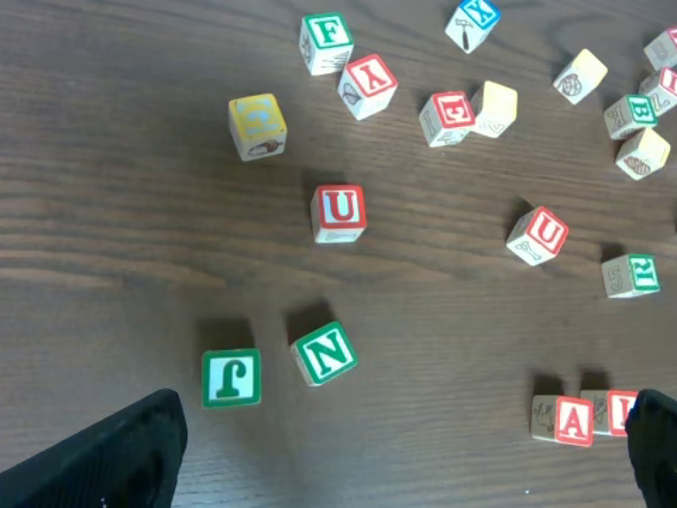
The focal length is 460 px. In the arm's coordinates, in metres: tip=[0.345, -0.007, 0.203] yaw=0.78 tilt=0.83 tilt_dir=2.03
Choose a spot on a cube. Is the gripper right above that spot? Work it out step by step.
Cube: pixel (322, 352)
Spot straight below the gripper: (289, 410)
Gap right in the image: about 0.013 m
Gap up in the image: about 0.033 m
Image right, in the arm's axes = (cos(yaw), sin(yaw)) = (cos(0.78), sin(0.78)) = (0.711, 0.703)
Image up, in the arm's axes = (-sin(yaw), cos(yaw)) = (-0.703, 0.711)
Move = gap right * image right + gap up * image up = 0.013 * (0.711, 0.703) + 0.033 * (-0.703, 0.711) = (-0.014, 0.033) m
Goal = tip + move = (0.345, -0.007) + (-0.014, 0.033) = (0.331, 0.026) m
Distance to move = sqrt((-0.014)^2 + 0.033^2) = 0.036 m
Lined up (within 0.02 m)? 0.036 >= 0.02, so no
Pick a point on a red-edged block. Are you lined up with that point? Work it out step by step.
Red-edged block: pixel (337, 203)
Spot straight below the gripper: (289, 410)
Gap right in the image: about 0.017 m
Gap up in the image: about 0.128 m
Image right, in the arm's axes = (cos(yaw), sin(yaw)) = (cos(0.78), sin(0.78)) = (0.711, 0.703)
Image up, in the arm's axes = (-sin(yaw), cos(yaw)) = (-0.703, 0.711)
Move = gap right * image right + gap up * image up = 0.017 * (0.711, 0.703) + 0.128 * (-0.703, 0.711) = (-0.078, 0.103) m
Goal = tip + move = (0.345, -0.007) + (-0.078, 0.103) = (0.267, 0.096) m
Distance to move = sqrt((-0.078)^2 + 0.103^2) = 0.129 m
Lined up (within 0.02 m)? 0.129 >= 0.02, so no
